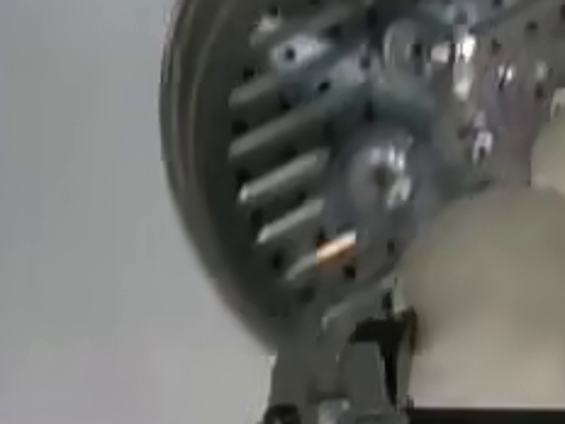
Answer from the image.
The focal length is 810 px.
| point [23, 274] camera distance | 22 in |
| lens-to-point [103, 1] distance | 23 in |
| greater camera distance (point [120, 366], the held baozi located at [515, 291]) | point [120, 366] |
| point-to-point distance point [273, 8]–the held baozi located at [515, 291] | 10 in |
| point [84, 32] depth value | 23 in |
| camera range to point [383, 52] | 17 in |
